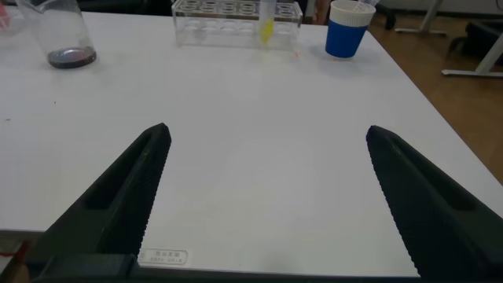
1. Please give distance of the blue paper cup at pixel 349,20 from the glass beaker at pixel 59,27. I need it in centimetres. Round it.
My estimate is 46 centimeters.
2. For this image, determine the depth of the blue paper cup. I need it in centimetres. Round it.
I'd say 43 centimeters.
